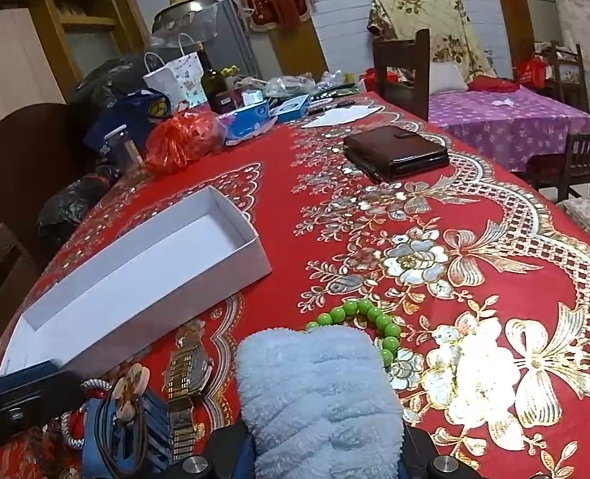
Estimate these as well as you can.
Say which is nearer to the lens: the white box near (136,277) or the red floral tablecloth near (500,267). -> the red floral tablecloth
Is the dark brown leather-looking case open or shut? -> Shut
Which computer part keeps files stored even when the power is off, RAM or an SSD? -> An SSD
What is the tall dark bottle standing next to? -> The dark bottle is next to a white bag with handles.
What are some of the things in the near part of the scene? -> White box, blue towel, green bead bracelet, watch
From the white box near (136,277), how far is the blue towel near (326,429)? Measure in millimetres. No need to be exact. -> 341 mm
